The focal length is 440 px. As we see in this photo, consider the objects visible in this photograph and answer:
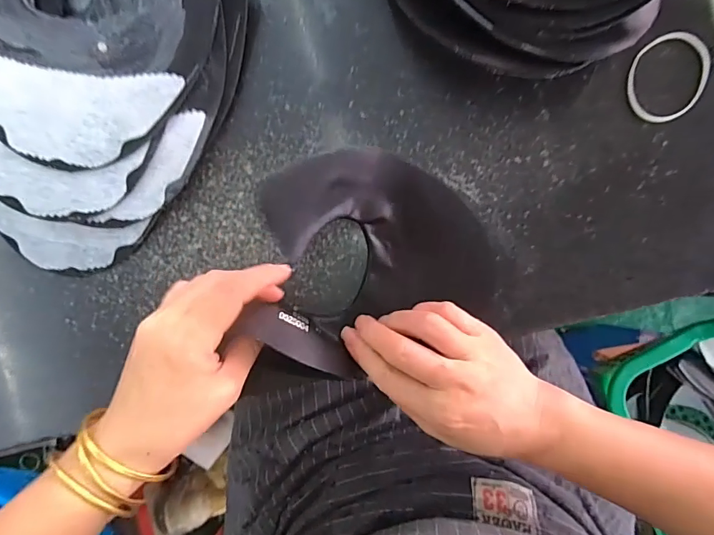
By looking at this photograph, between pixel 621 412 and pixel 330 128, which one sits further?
pixel 621 412

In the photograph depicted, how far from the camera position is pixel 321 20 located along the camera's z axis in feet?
0.984

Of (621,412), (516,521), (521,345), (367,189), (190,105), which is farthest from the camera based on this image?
(621,412)

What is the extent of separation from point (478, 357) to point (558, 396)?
0.067m

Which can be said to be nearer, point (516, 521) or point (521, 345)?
point (516, 521)

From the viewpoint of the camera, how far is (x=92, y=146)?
0.277 metres

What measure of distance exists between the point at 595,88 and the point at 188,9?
0.270m

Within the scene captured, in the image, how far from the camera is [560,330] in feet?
3.510

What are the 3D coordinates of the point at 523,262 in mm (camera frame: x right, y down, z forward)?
(111, -4, 292)

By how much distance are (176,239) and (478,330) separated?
0.697 ft

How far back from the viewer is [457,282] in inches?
11.37

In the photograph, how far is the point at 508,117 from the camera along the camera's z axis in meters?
0.293

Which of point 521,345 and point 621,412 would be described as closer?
point 521,345

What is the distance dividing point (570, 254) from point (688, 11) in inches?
6.85

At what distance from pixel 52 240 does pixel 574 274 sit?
353 mm

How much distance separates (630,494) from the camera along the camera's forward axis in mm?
263

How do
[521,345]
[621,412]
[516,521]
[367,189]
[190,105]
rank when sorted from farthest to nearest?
[621,412], [521,345], [516,521], [190,105], [367,189]

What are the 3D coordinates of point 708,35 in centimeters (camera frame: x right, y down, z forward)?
(22.9, -15.2, 28.5)

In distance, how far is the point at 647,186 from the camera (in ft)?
0.946

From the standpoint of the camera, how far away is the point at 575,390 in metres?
0.415

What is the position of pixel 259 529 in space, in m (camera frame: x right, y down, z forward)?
(-0.087, 0.235, 0.392)

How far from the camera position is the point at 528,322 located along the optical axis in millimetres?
293

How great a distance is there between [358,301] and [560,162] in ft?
0.536
